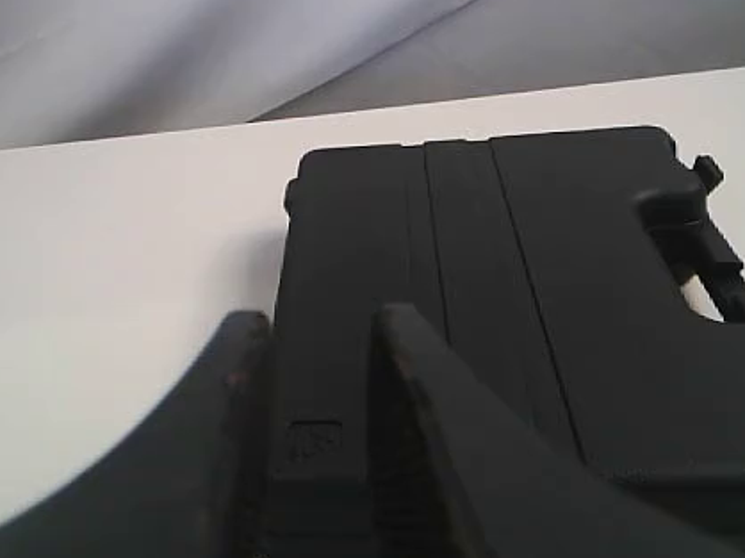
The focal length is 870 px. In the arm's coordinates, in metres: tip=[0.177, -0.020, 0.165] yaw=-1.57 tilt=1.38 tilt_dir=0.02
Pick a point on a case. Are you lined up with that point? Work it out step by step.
Case: at (564, 300)
Where the gripper would land if lowered vertically: below the picture
Error right in the picture ≈ 0.089 m
Error up in the picture ≈ 0.193 m
Picture right, in the arm's axes = (cos(yaw), sin(yaw)) = (cos(-1.57), sin(-1.57)) = (0.001, -1.000)
Picture up, in the arm's axes = (-sin(yaw), cos(yaw)) = (1.000, 0.001)
Move = error right × picture right + error up × picture up = 0.089 × (0.001, -1.000) + 0.193 × (1.000, 0.001) = (0.193, -0.089) m
Goal = tip + move = (0.177, -0.020) + (0.193, -0.089) = (0.370, -0.109) m
Distance to move = √(0.193² + (-0.089)²) = 0.213 m
Lined up (within 0.02 m)? 0.213 ≥ 0.02, so no
